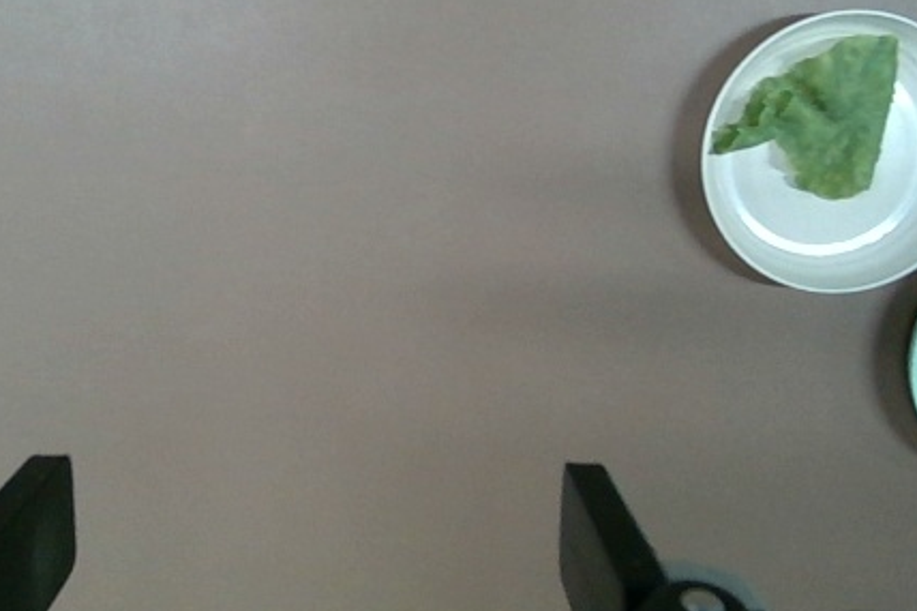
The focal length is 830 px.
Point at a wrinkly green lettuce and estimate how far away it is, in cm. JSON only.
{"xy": [823, 110], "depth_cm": 57.0}
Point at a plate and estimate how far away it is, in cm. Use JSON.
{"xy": [808, 243], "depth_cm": 59.6}
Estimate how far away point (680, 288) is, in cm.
61.4
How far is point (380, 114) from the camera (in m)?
0.60
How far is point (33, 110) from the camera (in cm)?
60.0
